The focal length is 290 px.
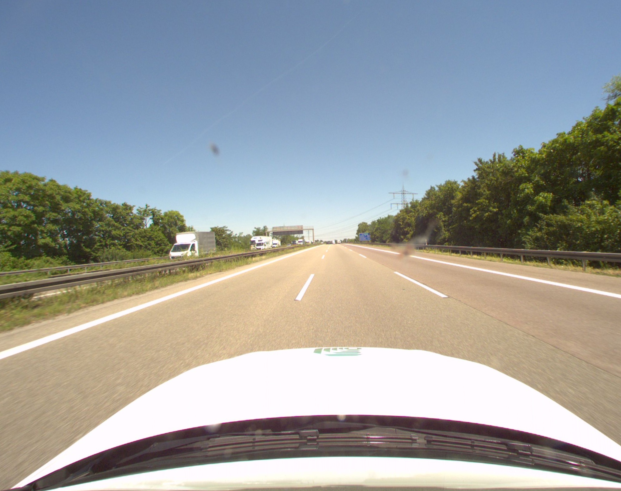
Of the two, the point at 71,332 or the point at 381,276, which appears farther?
the point at 381,276

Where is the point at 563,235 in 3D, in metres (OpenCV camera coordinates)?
(14.90, -0.57, 16.07)

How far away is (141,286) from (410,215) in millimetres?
53120

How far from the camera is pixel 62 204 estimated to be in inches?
1375

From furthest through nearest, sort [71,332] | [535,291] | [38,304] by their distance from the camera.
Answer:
[38,304], [535,291], [71,332]

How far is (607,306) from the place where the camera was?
550 centimetres

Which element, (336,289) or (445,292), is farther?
(336,289)

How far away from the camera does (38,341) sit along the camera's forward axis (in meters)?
5.30

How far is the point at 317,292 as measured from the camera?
28.6 ft

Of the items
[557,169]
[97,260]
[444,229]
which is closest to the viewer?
[557,169]

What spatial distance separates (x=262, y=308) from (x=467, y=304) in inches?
181

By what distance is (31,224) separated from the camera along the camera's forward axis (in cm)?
3213

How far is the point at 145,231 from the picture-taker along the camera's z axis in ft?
163

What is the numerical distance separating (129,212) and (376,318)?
2066 inches

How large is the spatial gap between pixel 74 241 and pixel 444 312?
44.4m

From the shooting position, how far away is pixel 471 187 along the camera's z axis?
2615 cm

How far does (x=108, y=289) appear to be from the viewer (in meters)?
10.4

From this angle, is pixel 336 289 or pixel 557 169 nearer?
pixel 336 289

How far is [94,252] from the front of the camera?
3972 centimetres

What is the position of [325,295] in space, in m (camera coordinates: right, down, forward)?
(0.48, 1.36, 8.19)

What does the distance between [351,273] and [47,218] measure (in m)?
42.1

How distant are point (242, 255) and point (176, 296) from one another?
15.4 m

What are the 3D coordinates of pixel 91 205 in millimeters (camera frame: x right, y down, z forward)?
(-28280, -5198, 40916)
